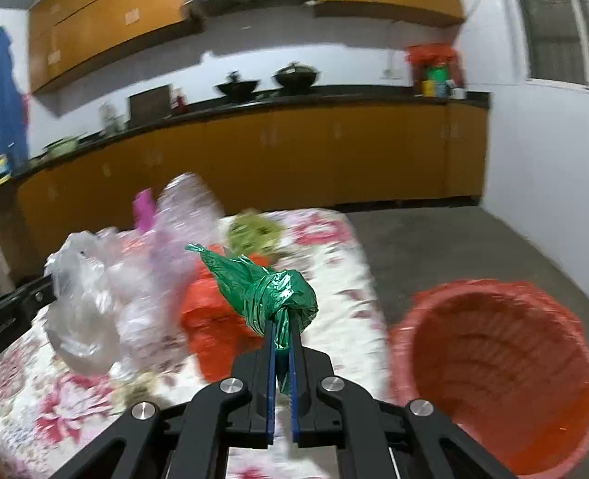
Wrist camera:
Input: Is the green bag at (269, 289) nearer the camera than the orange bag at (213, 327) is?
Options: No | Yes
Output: Yes
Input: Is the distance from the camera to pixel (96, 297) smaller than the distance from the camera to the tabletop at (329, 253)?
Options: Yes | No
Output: Yes
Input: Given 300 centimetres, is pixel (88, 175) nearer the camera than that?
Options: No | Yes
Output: Yes
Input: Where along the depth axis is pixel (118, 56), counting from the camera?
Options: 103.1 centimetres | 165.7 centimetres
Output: 165.7 centimetres
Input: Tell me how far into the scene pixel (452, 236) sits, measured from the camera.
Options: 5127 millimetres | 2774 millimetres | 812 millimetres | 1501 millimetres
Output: 1501 millimetres
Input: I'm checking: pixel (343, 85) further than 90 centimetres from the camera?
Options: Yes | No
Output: Yes
